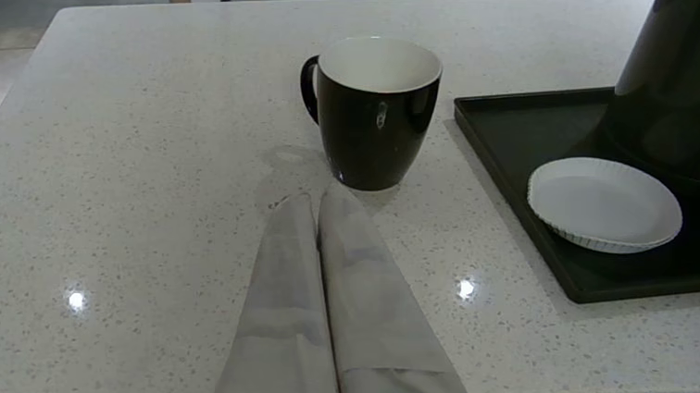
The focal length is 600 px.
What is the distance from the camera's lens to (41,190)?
458 millimetres

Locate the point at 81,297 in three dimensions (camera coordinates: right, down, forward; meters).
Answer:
(-0.179, 0.067, 0.375)

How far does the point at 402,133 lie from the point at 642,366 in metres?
0.212

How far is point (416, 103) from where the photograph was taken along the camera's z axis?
432 millimetres

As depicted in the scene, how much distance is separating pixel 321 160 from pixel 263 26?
0.943 feet

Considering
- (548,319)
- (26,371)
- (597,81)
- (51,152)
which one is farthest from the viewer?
(597,81)

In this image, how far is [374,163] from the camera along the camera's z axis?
0.465m

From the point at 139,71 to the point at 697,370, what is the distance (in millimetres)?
549

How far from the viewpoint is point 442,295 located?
0.408m

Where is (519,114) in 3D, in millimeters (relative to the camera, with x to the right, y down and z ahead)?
(152, -74, 587)

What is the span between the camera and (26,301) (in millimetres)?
367

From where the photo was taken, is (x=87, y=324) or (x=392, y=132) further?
(x=392, y=132)

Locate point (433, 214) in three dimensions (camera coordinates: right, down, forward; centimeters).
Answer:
(6.2, 1.4, 47.4)

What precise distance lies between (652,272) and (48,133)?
497 mm

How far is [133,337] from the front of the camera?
0.354 m

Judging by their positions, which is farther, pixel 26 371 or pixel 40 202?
pixel 40 202

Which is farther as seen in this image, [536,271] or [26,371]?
[536,271]

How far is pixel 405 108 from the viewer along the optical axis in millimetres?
431

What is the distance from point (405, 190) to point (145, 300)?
224mm

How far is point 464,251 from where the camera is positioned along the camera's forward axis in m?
0.445

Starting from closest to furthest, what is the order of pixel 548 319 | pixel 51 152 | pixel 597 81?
1. pixel 548 319
2. pixel 51 152
3. pixel 597 81

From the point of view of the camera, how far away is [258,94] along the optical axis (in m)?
0.602

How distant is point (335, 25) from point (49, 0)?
2.829 meters
